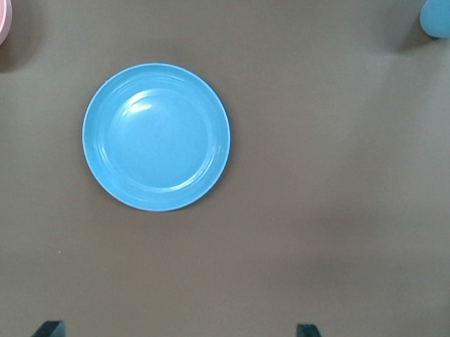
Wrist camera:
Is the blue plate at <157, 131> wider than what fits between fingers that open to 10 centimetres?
Yep.
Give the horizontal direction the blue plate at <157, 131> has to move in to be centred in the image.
right
